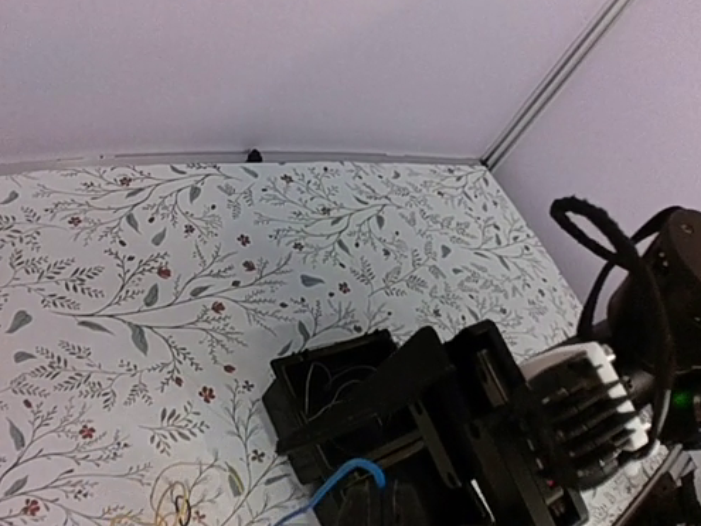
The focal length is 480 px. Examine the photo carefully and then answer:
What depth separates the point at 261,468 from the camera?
43.8 cm

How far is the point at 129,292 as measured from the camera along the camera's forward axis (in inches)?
19.16

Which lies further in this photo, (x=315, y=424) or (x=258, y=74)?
(x=258, y=74)

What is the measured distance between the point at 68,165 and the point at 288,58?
12.65 inches

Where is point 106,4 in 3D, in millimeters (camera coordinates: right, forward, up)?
(-265, 423, 273)

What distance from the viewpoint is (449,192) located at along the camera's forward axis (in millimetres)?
876

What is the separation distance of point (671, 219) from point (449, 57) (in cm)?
63.5

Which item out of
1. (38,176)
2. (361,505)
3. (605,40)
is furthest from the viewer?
(605,40)

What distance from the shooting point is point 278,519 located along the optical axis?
1.354 ft

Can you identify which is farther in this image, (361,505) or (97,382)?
(97,382)

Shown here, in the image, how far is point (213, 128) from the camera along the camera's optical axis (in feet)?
2.135

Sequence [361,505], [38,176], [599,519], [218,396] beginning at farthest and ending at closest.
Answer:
1. [599,519]
2. [38,176]
3. [218,396]
4. [361,505]

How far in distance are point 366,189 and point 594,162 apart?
46.9 centimetres

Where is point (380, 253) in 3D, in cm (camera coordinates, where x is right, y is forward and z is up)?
(4.3, 69.5, 1.4)

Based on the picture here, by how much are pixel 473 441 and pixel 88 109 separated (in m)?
0.571

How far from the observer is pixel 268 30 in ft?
1.809

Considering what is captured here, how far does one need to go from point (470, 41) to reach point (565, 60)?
10.81 inches

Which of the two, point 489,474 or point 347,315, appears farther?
point 347,315

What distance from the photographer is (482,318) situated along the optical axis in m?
0.706

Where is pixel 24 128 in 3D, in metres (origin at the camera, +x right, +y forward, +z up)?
(-0.406, 0.491, 0.164)

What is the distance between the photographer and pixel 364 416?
0.611 ft

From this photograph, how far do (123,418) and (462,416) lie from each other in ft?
1.114

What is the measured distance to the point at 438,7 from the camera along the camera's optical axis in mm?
628
